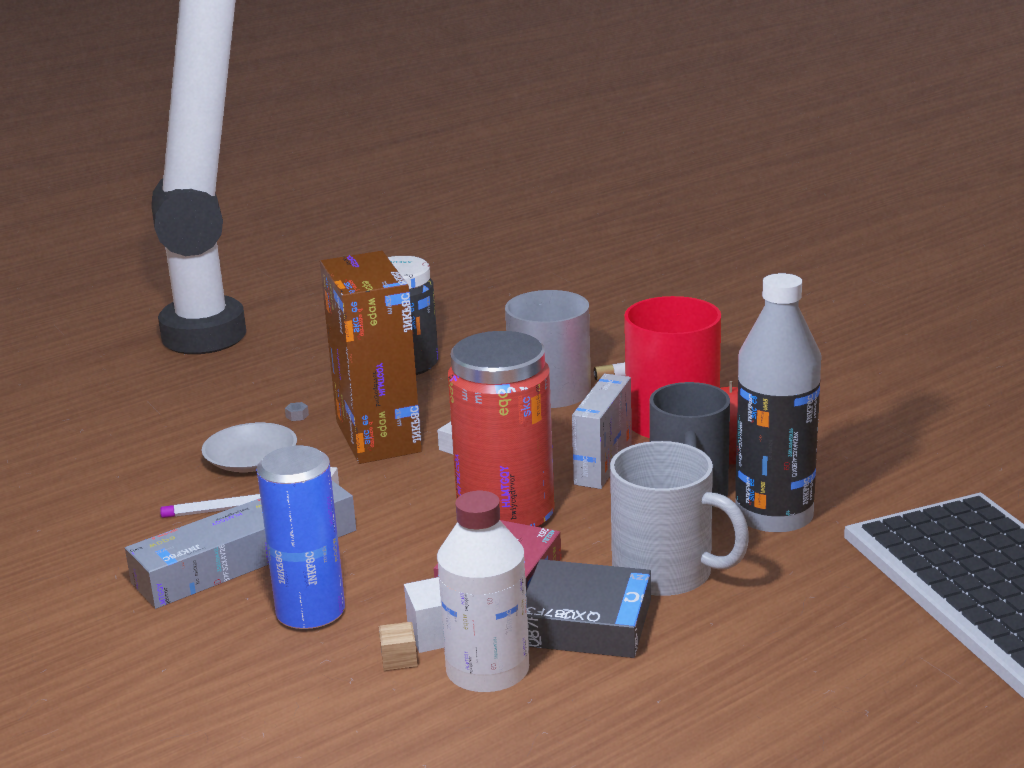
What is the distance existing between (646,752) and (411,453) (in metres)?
0.465

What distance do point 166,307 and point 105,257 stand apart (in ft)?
0.956

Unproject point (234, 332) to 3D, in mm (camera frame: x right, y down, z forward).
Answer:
(-296, -55, 1626)

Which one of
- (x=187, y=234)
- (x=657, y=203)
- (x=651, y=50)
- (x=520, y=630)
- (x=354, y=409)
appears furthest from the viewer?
(x=651, y=50)

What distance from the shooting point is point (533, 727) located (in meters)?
1.035

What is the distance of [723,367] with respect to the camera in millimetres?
1533

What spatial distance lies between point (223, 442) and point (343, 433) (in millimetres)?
111

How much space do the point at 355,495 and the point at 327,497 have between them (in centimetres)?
21.9

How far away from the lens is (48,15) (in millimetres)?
3244

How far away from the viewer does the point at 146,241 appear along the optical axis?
1.943m

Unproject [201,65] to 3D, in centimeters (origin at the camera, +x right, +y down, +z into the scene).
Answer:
(-30.7, -31.5, 150.9)

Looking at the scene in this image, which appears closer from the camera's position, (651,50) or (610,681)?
(610,681)

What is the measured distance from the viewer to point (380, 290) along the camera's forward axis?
1319mm

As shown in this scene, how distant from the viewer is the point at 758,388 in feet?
3.929

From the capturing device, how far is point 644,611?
44.66 inches

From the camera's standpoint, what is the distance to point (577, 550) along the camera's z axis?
1.235 metres

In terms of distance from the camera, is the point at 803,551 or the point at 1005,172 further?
the point at 1005,172
